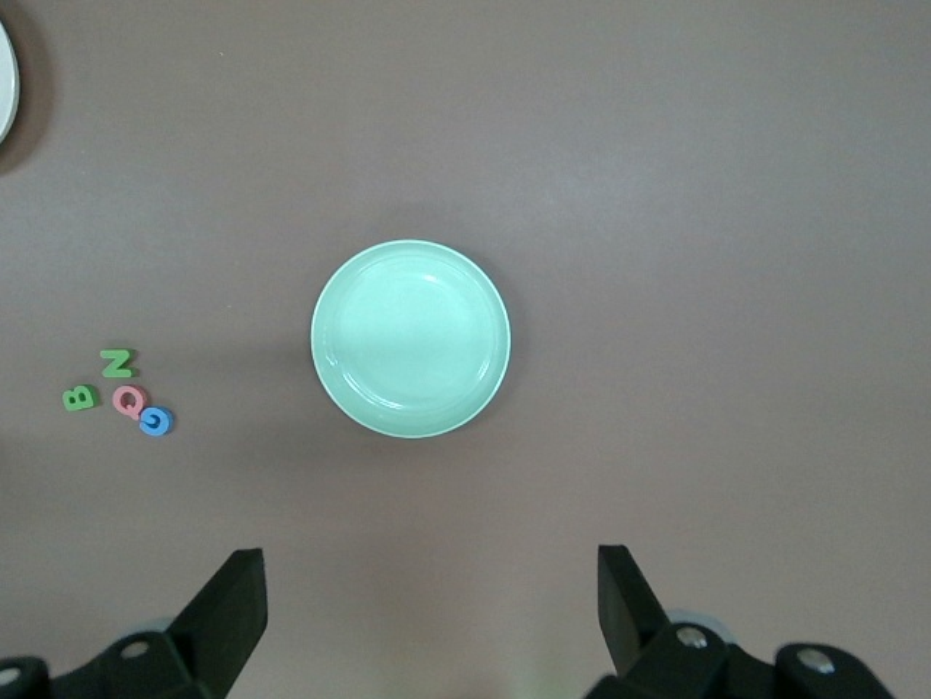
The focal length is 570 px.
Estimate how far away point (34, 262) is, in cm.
57.8
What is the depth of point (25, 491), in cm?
62.0
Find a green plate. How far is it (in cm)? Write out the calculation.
Position in the image: (409, 326)
Opposite edges: (367, 251), (454, 427)
Size in pixels = √((454 − 367)² + (427 − 251)²) = 196 px
True size ≈ 19.6 cm
Distance from the camera = focal length × true size ÷ size in pixels = 570 × 19.6 ÷ 196 = 57.0 cm
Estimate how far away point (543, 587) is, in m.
0.626
